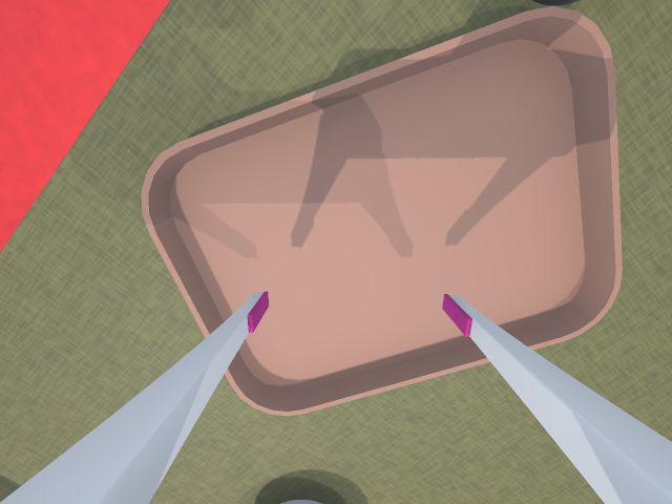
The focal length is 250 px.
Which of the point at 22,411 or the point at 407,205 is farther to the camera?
the point at 22,411

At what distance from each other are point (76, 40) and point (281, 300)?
145.0 cm

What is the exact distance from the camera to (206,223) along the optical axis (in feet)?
0.60

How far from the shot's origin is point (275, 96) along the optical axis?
16.4cm

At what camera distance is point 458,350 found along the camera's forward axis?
0.20 m

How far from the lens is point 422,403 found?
230 millimetres

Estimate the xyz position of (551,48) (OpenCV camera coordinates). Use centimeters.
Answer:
(13.5, -12.7, 15.5)

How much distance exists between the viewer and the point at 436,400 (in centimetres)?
22.9

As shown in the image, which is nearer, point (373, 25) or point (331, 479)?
point (373, 25)

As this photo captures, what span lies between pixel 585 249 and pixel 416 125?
16.1 cm

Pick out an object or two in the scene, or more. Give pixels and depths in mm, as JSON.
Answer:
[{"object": "tray", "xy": [403, 212], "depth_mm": 181}]

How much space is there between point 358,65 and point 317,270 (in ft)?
0.46

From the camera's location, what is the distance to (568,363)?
22.0 cm

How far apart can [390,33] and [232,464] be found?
38.6 centimetres

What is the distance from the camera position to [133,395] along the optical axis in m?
0.22

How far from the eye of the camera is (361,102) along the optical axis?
6.41 inches

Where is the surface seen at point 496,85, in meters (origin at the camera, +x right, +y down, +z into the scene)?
(0.104, -0.108, 0.161)

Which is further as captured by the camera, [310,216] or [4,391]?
[4,391]
